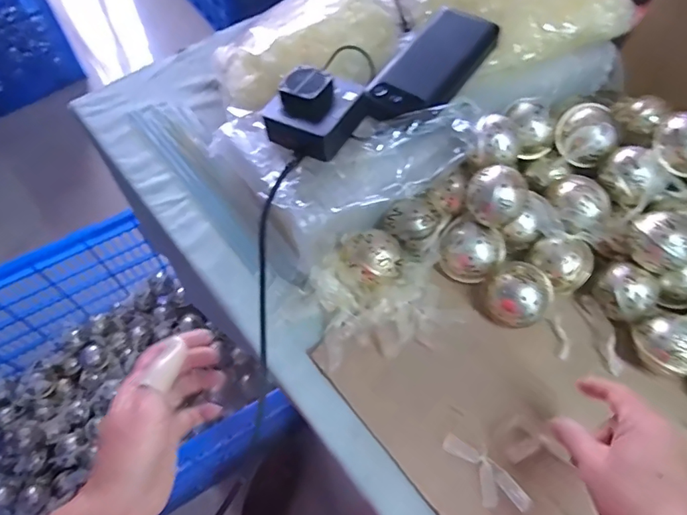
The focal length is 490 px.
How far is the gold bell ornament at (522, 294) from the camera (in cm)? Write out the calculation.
Edges: (481, 294), (554, 294)
Real size ≈ 6.7 cm
Size in the image = 554 - 481 = 73 px
Distance from the camera = focal length × real size / size in the image = 490 × 6.7 / 73 = 45.0 cm
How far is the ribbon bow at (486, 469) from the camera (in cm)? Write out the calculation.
Edges: (450, 433), (521, 512)
Real size ≈ 8.6 cm
Size in the image = √((521 - 450)² + (512 - 433)²) = 106 px
Distance from the camera = focal length × real size / size in the image = 490 × 8.6 / 106 = 39.8 cm
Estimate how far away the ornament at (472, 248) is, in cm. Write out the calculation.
Edges: (444, 230), (502, 261)
Real size ≈ 6.3 cm
Size in the image = √((502 - 444)² + (261 - 230)²) = 66 px
Distance from the camera = focal length × real size / size in the image = 490 × 6.3 / 66 = 46.8 cm
